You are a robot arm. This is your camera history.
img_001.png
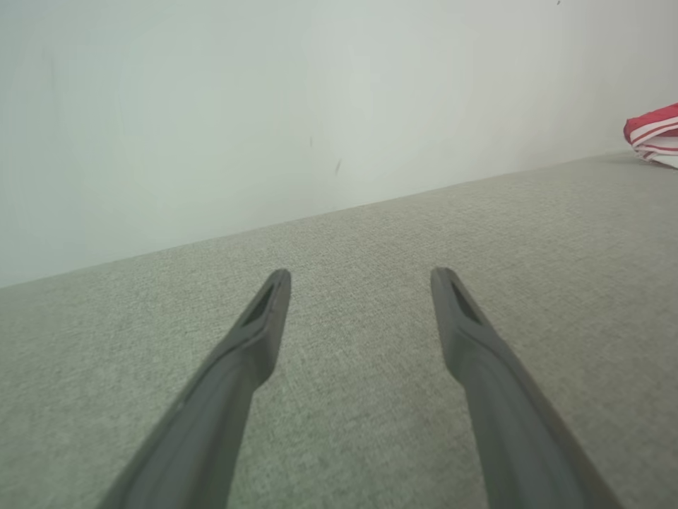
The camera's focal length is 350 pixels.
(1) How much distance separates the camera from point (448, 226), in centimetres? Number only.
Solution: 24
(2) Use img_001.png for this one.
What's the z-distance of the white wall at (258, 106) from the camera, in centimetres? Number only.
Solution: 41
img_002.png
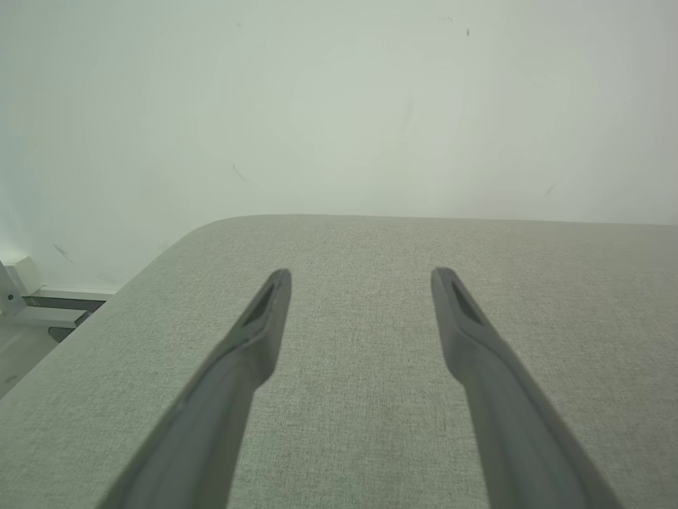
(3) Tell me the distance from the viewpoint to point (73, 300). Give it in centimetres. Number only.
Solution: 85
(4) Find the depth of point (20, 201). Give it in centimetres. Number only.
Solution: 79
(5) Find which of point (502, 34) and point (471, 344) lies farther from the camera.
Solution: point (502, 34)
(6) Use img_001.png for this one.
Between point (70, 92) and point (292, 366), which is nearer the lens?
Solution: point (292, 366)
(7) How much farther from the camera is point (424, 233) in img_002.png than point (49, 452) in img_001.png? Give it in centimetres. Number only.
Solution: 32
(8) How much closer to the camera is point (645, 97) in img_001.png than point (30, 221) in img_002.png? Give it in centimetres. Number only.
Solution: 12
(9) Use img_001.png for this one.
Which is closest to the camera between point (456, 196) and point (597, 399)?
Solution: point (597, 399)
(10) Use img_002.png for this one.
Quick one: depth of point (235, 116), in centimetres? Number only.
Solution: 64
